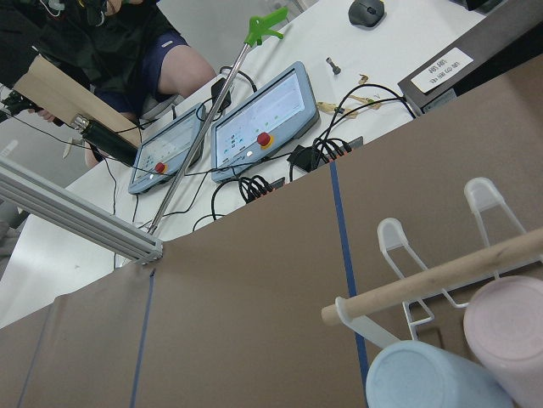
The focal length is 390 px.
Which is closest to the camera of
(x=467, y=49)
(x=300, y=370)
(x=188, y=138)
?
(x=300, y=370)

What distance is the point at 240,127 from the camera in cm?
96.0

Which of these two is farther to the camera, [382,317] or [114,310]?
[114,310]

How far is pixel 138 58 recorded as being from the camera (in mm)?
1474

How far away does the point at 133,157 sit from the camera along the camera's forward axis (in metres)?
1.327

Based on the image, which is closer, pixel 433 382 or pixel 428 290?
pixel 433 382

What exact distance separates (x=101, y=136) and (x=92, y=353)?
2.443ft

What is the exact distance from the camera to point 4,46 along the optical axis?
3.504ft

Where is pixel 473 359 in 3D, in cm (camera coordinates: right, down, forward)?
(18.1, 14.1, 35.2)

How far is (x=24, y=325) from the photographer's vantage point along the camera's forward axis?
3.280 feet

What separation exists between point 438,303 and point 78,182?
1552 mm

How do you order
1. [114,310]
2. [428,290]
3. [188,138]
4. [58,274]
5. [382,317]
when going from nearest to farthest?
[428,290] → [382,317] → [114,310] → [188,138] → [58,274]

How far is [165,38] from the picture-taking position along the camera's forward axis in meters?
1.482

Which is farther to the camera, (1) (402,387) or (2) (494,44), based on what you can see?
(2) (494,44)

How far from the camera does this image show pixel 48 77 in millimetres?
1186

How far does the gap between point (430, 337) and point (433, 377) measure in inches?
6.97

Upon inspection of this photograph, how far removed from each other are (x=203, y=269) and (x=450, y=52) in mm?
526

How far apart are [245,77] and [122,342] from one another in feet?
2.524

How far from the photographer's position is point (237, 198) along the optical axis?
0.875 m

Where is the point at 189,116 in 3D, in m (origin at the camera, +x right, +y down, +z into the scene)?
(-0.247, -0.255, 1.167)

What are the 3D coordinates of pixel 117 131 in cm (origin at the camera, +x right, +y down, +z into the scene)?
(-52.6, -24.2, 133.2)

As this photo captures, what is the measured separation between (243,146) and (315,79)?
22.8 centimetres

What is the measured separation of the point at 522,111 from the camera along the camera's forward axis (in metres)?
0.445
